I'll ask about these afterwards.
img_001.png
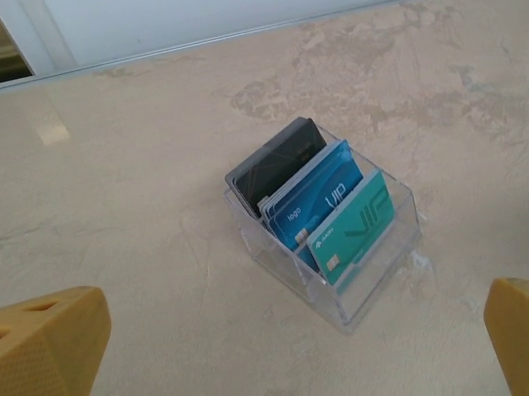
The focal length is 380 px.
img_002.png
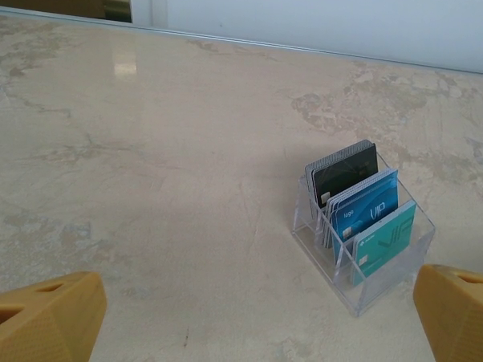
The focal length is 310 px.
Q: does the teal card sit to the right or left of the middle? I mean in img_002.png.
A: right
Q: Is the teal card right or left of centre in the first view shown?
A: right
